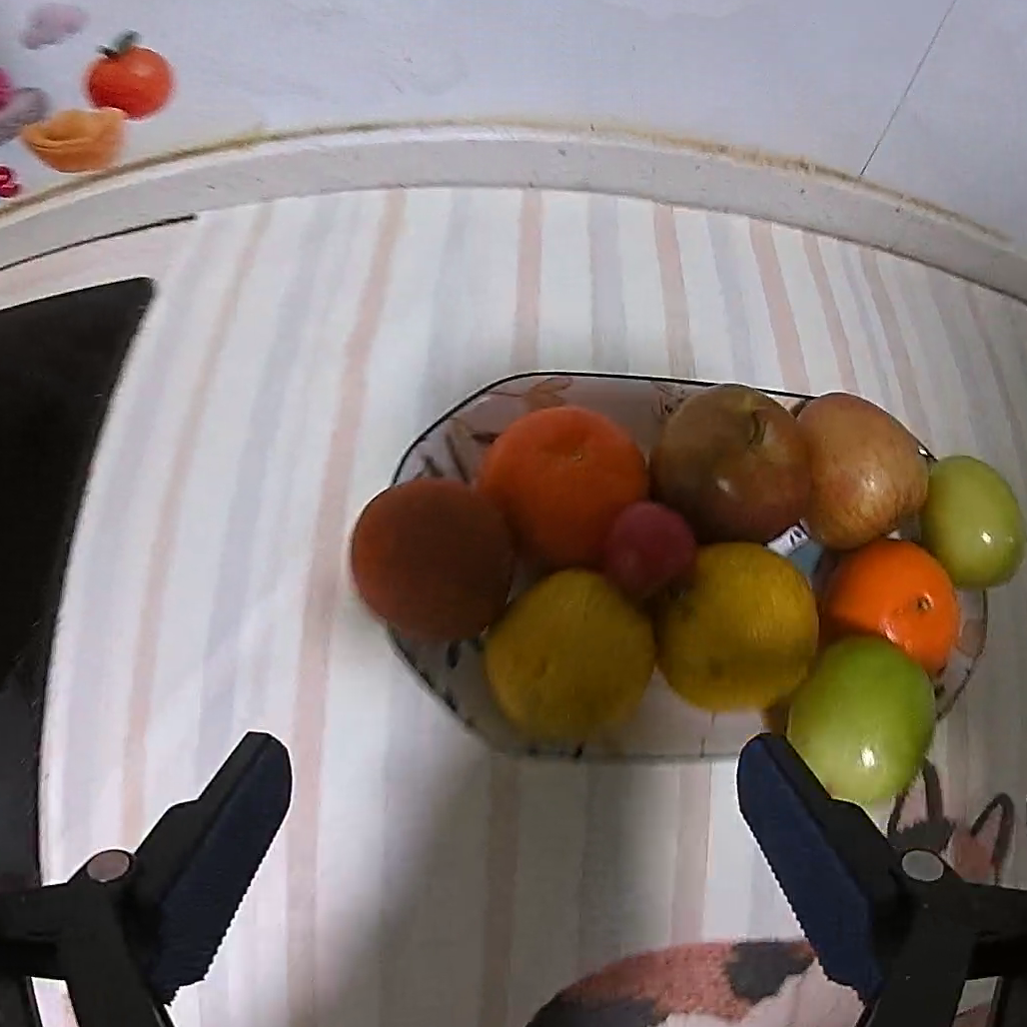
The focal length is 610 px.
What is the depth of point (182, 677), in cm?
24.1
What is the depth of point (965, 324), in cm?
31.1
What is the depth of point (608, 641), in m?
0.189
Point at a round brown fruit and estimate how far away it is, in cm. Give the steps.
Location: (432, 547)
Edges: (349, 555), (512, 564)
Size in the image = √((512 - 349)² + (564 - 555)²) = 163 px
Actual size ≈ 5.2 cm
Distance = focal length × actual size / size in the image = 610 × 5.2 / 163 = 19.5 cm
